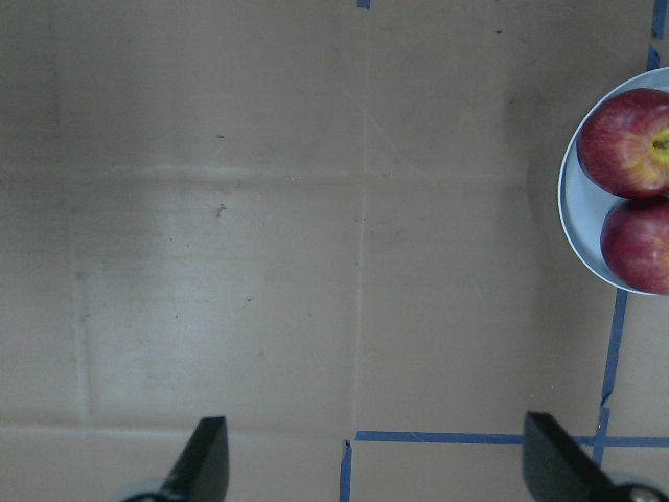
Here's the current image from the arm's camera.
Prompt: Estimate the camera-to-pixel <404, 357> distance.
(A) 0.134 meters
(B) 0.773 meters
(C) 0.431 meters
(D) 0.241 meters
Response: (C)

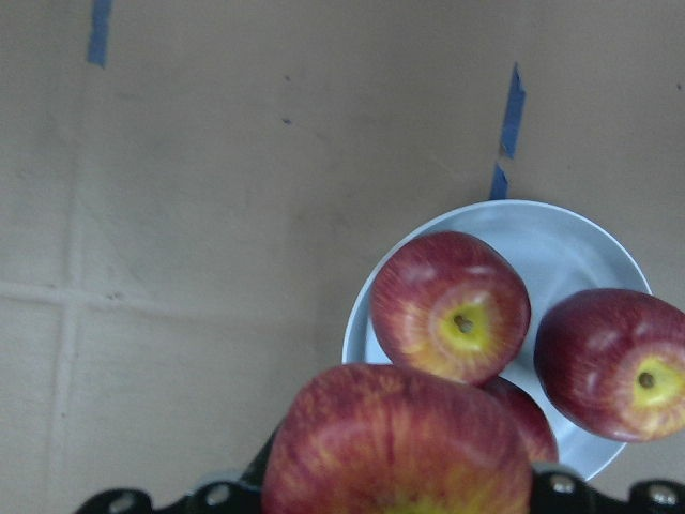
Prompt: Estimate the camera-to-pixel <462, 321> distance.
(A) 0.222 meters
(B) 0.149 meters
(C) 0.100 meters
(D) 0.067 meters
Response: (A)

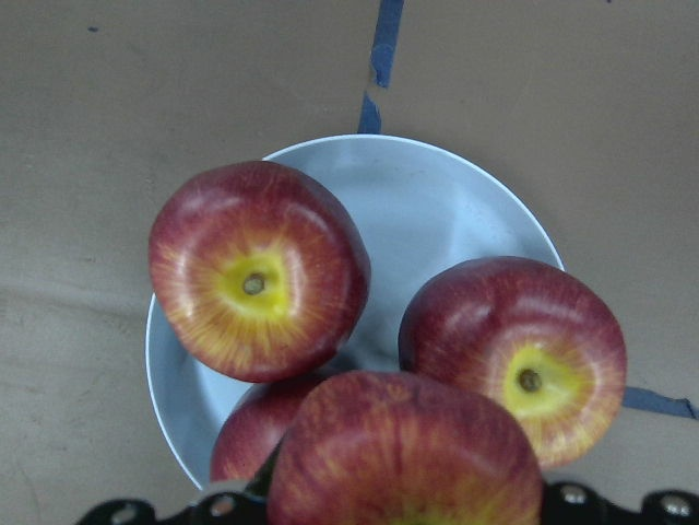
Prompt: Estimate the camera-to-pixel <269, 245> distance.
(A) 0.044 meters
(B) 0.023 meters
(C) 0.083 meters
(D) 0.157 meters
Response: (D)

